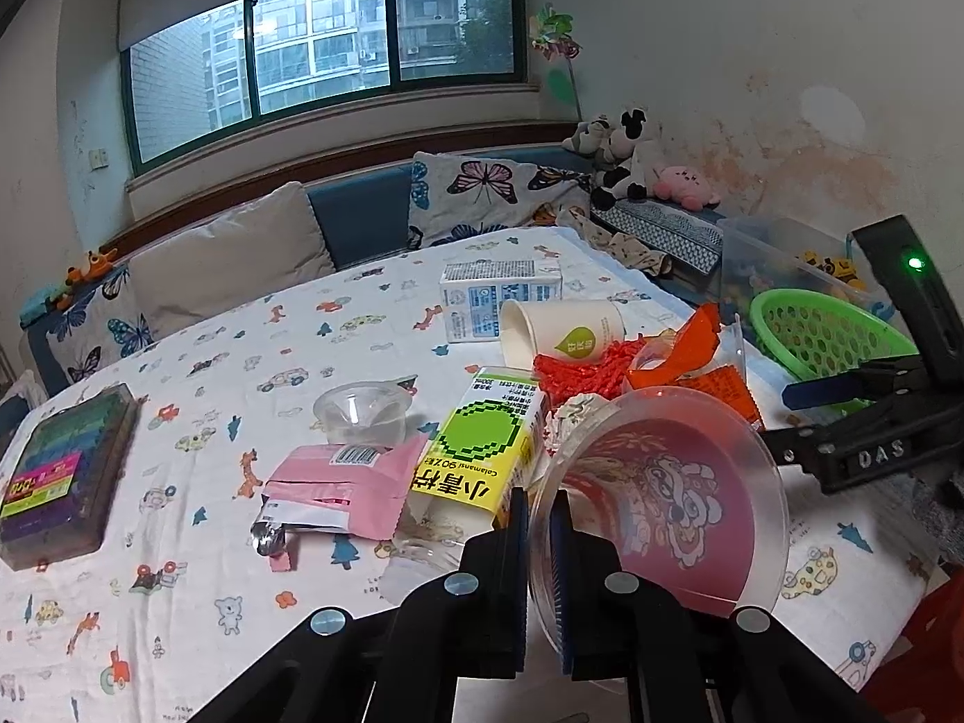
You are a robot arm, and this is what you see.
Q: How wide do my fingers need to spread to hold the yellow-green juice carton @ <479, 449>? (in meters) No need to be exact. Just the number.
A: 0.06
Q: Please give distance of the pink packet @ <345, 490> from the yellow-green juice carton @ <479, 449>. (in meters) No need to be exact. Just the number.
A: 0.07
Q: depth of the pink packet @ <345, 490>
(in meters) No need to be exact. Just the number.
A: 0.20
